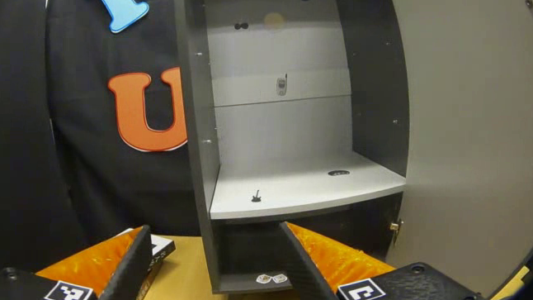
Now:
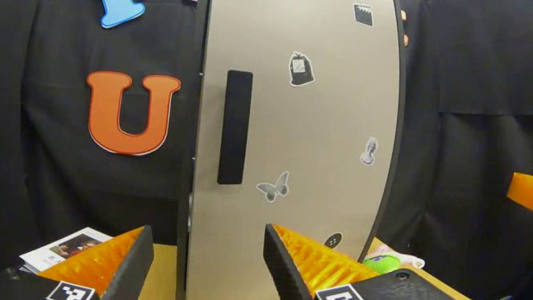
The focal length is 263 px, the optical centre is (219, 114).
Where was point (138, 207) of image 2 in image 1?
[177, 202]
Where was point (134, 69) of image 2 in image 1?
[150, 66]
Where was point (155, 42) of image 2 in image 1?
[165, 36]
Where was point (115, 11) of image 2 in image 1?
[120, 15]
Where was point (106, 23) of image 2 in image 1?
[114, 28]
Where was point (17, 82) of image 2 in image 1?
[42, 99]
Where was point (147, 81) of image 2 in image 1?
[165, 76]
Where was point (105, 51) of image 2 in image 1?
[119, 55]
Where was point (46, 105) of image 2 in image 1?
[74, 116]
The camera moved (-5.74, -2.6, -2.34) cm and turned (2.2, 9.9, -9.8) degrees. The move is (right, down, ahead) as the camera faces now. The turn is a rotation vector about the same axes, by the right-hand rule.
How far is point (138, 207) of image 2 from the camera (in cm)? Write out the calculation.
In image 1: (177, 202)
Lens distortion: too large to triangulate
Estimated depth ≈ 80.5 cm
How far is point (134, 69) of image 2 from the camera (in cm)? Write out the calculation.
In image 1: (150, 66)
Lens distortion: too large to triangulate
Estimated depth ≈ 81.7 cm
